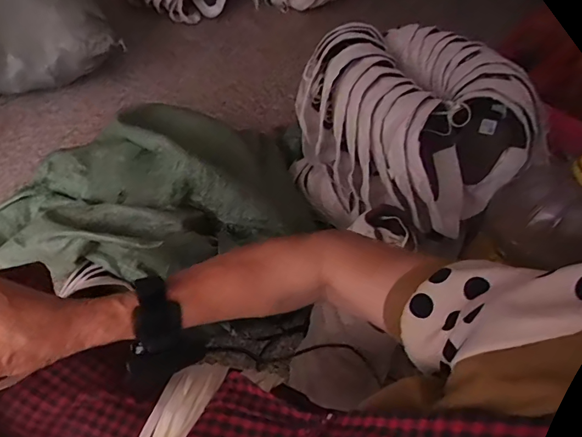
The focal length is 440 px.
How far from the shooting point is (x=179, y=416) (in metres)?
0.379

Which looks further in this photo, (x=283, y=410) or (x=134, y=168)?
(x=134, y=168)

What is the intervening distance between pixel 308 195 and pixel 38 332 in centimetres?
75.5

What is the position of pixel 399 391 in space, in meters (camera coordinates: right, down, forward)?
(0.070, 0.110, 0.279)

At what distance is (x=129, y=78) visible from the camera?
4.276 feet

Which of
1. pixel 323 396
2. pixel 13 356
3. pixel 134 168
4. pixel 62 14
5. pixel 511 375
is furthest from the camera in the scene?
pixel 62 14

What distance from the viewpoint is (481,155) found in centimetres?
83.2

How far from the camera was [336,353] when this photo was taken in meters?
0.704

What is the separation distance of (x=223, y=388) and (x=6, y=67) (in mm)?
1159

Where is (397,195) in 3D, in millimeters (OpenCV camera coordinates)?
(189, -42, 778)

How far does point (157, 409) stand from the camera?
15.57 inches

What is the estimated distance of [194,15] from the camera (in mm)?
1589

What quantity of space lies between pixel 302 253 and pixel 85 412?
0.232 metres

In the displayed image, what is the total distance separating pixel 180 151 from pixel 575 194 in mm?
649

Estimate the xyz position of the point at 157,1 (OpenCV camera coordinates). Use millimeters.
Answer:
(-469, -764, 1540)

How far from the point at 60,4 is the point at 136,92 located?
0.289 metres

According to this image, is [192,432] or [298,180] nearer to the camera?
[192,432]

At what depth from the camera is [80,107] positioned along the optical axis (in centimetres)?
125.2

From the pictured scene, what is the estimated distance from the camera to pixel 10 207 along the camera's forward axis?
915 millimetres

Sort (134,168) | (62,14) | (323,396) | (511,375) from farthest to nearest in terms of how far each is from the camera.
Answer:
(62,14), (134,168), (323,396), (511,375)

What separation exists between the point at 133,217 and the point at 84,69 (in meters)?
0.681

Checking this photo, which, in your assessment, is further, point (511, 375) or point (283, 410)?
point (283, 410)

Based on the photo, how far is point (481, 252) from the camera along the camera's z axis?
773mm
